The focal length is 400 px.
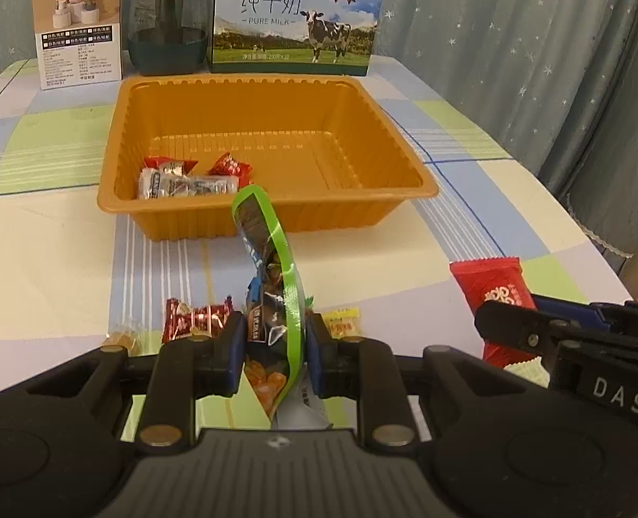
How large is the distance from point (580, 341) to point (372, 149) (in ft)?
1.046

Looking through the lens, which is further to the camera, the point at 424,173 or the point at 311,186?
the point at 311,186

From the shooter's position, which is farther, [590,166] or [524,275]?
[590,166]

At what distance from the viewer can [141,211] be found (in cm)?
25.0

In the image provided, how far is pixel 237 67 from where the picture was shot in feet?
1.838

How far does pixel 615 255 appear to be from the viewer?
113.4cm

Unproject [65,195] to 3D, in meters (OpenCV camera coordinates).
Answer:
(-0.243, -0.058, 0.324)

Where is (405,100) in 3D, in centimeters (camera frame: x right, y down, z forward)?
(14.5, -25.4, 60.1)

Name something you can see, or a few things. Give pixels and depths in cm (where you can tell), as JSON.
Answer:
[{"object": "orange tray", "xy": [400, 203]}, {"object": "green-edged snack pouch", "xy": [269, 277], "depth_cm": 14.4}, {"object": "milk carton", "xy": [296, 22], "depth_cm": 53.7}, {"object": "dark jar", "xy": [167, 30], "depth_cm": 46.2}, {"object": "yellow candy", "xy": [341, 318], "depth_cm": 28.5}, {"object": "silver packet", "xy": [187, 184], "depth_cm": 30.6}]

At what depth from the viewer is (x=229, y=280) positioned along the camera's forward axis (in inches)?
11.88

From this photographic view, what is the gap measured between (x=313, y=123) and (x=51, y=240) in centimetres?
31.8

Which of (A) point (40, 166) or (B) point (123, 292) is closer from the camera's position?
(B) point (123, 292)

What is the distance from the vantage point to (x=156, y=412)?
6.6 cm

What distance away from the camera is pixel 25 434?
1.96 inches

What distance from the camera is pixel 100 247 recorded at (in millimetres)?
294

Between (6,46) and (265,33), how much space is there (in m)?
0.561

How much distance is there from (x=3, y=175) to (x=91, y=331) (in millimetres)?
237

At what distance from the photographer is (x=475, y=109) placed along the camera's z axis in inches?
44.55
